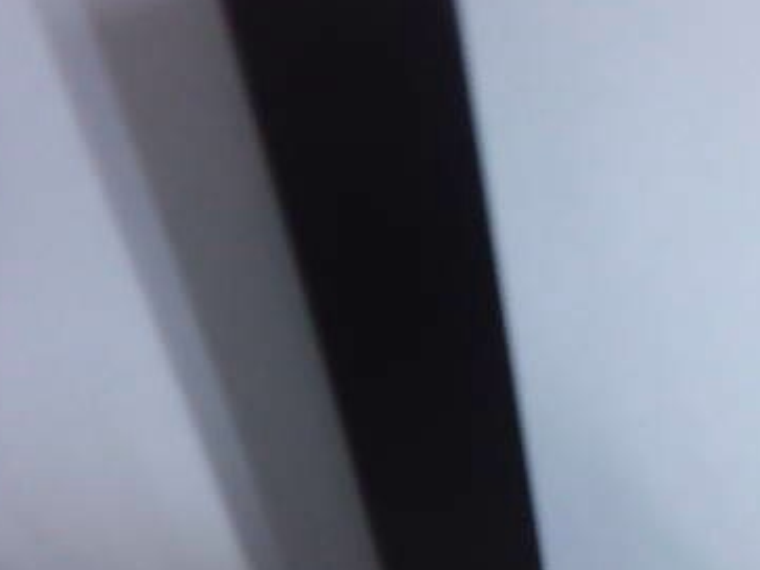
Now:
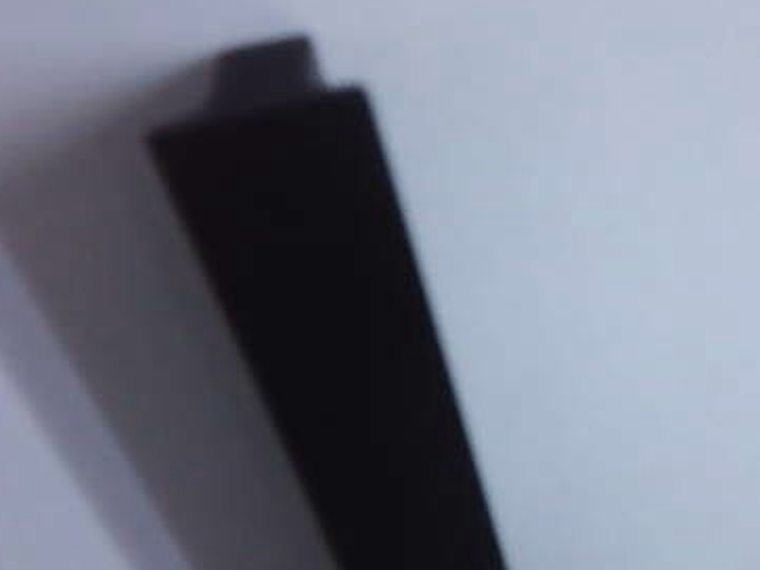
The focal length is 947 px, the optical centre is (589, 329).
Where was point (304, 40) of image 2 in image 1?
moved
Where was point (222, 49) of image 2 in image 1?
moved
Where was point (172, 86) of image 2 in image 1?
moved
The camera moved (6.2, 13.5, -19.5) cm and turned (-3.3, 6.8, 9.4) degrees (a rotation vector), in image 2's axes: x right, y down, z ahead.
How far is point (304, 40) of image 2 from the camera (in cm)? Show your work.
Same point in image 1: it moved, so can't triangulate
Depth by eye ≈ 6.8 cm
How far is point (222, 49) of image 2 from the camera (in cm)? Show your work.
Same point in image 1: it moved, so can't triangulate
Depth by eye ≈ 6.8 cm
